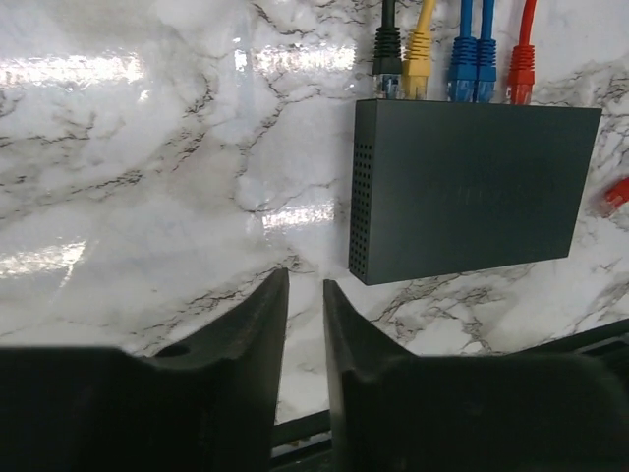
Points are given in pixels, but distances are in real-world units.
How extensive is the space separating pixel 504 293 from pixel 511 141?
4.92 inches

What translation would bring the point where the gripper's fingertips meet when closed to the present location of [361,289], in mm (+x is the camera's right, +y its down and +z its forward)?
(34, 12, 96)

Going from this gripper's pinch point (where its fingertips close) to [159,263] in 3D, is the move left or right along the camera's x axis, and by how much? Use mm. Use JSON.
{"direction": "left", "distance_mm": 75}

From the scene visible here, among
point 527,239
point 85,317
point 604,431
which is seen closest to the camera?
point 604,431

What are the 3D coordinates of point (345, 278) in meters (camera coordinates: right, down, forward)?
(0.018, 0.024, 0.239)

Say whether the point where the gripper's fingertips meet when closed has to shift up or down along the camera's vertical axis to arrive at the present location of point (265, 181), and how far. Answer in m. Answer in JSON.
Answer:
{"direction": "up", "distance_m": 0.050}

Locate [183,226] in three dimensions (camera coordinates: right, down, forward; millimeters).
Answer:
(-68, -7, 196)

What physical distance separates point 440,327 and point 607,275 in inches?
6.81

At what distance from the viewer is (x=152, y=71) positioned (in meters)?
0.172

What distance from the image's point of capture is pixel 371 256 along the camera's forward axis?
21.0 centimetres

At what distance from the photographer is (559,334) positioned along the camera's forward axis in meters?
0.332

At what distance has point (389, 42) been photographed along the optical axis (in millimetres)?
188

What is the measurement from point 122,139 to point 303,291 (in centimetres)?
12.5

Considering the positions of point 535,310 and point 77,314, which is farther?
point 535,310

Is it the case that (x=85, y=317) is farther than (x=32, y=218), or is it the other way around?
(x=85, y=317)

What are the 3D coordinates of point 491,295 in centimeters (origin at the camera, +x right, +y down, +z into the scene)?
(13.1, 4.1, 28.8)

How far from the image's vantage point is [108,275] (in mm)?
191

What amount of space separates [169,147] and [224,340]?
127 millimetres

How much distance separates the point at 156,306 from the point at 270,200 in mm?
83

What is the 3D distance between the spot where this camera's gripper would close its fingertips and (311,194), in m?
0.079

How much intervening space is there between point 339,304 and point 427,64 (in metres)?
0.146

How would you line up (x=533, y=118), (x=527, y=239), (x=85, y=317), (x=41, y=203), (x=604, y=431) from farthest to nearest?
1. (x=527, y=239)
2. (x=533, y=118)
3. (x=85, y=317)
4. (x=41, y=203)
5. (x=604, y=431)

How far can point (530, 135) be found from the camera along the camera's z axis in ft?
0.733

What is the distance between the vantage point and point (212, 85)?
0.596ft

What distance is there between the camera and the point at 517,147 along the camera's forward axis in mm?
223

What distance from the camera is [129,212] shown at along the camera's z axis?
0.610ft

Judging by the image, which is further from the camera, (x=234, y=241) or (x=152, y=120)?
(x=234, y=241)
